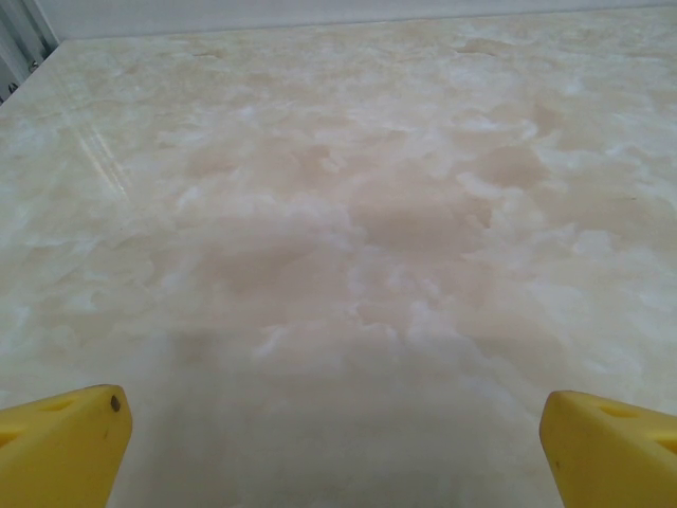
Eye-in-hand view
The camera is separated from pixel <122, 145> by twenty-seven centimetres.
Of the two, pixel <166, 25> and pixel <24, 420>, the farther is pixel <166, 25>.
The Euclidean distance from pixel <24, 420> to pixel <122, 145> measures twenty-three centimetres.
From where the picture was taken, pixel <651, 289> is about seventeen centimetres away.
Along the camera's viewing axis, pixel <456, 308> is seventeen centimetres out.
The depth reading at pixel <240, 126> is twenty-seven centimetres.
